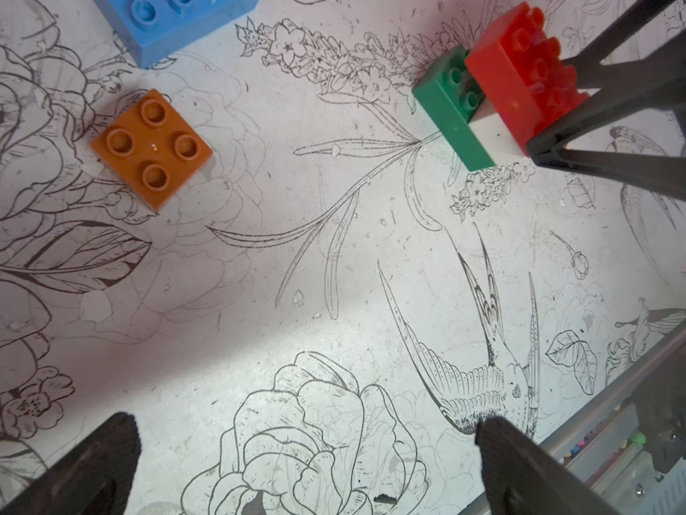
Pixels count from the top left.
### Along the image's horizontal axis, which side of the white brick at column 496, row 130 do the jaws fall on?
left

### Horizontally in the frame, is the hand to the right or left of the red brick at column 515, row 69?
left

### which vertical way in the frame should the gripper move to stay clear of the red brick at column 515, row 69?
down

